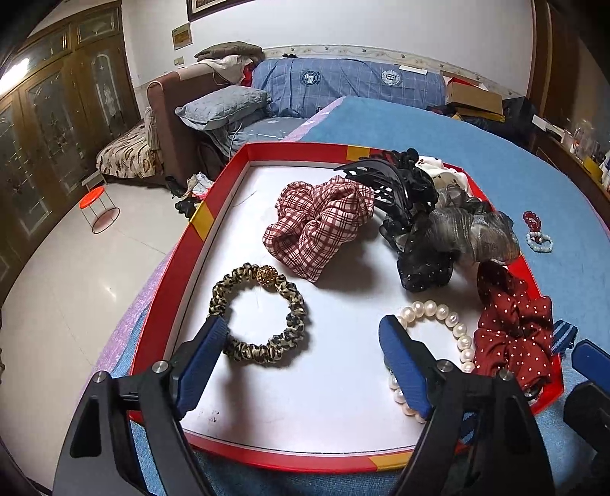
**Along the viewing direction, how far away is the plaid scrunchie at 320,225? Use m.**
approximately 0.12 m

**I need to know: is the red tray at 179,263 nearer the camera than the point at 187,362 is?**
no

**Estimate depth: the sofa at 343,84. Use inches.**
approximately 50 in

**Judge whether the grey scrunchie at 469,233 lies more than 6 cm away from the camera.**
yes

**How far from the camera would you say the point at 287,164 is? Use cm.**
approximately 25 cm

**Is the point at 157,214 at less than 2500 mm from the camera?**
yes

